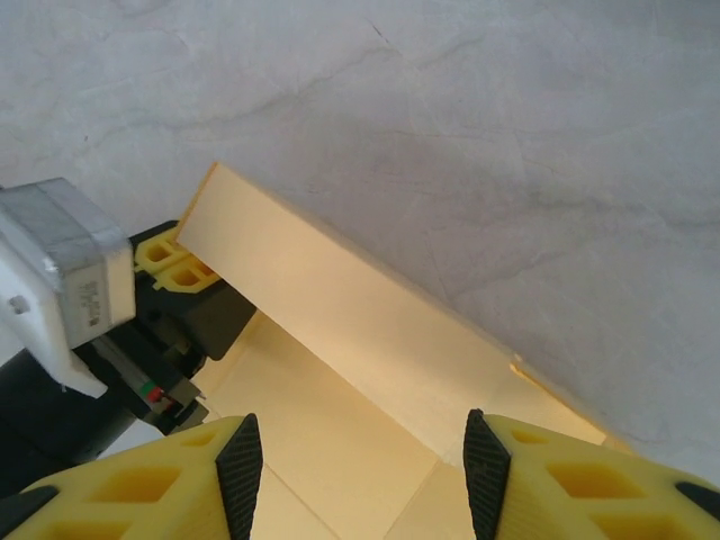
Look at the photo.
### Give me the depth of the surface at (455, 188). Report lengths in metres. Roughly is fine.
0.26

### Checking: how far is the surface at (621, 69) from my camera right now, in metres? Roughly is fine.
0.24

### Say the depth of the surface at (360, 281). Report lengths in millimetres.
164

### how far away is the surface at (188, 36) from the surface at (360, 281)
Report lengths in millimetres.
303

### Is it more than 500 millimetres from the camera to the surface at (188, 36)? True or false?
false

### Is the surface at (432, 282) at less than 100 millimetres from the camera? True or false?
false

